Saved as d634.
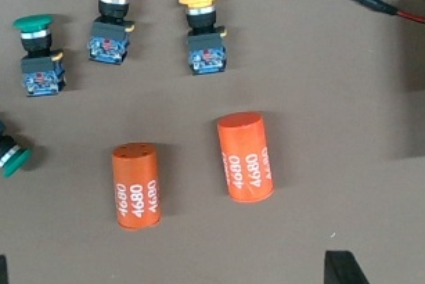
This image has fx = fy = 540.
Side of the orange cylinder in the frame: left.
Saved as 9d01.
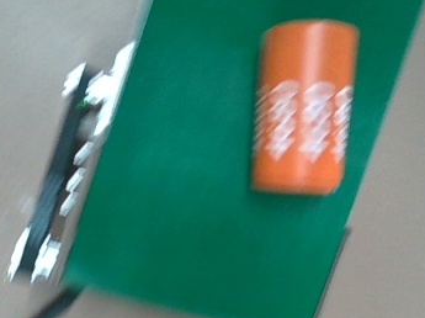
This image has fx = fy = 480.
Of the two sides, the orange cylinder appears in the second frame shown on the right.
